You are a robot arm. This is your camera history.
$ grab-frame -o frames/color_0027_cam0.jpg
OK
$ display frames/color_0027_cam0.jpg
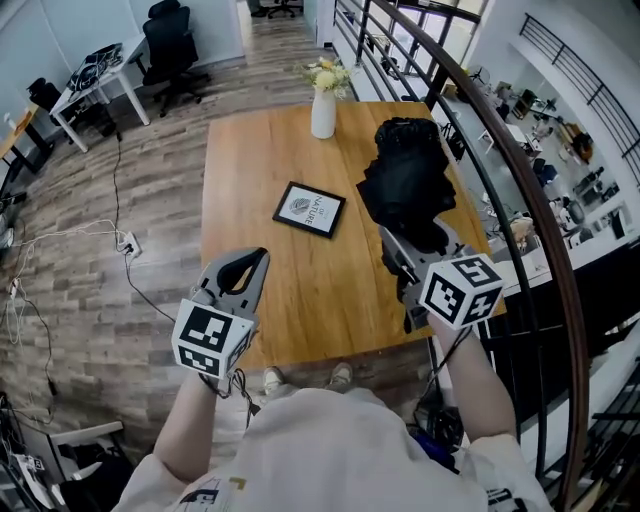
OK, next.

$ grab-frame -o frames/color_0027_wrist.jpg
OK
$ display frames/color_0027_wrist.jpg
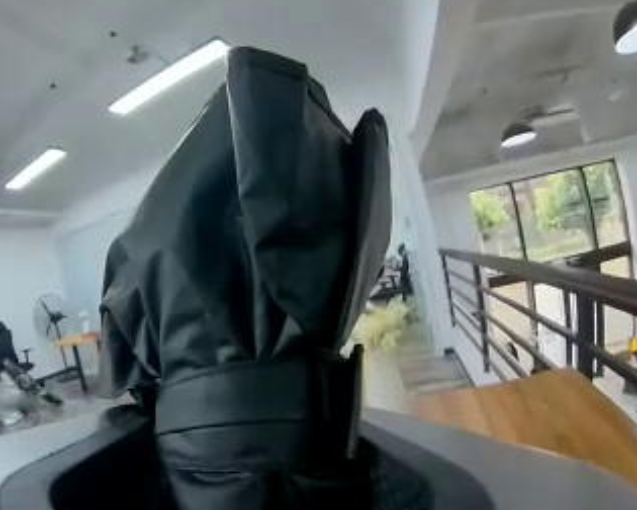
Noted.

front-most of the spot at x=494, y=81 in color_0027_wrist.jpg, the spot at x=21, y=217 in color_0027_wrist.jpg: spot at x=21, y=217 in color_0027_wrist.jpg
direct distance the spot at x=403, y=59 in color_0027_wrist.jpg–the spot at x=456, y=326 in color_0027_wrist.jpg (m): 2.65
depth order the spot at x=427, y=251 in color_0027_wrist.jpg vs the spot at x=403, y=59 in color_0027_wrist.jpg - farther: spot at x=427, y=251 in color_0027_wrist.jpg
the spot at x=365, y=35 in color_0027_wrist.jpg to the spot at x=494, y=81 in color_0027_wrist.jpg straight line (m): 3.16
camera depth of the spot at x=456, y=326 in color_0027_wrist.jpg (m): 3.17
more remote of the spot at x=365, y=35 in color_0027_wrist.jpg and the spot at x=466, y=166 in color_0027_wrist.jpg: spot at x=466, y=166 in color_0027_wrist.jpg
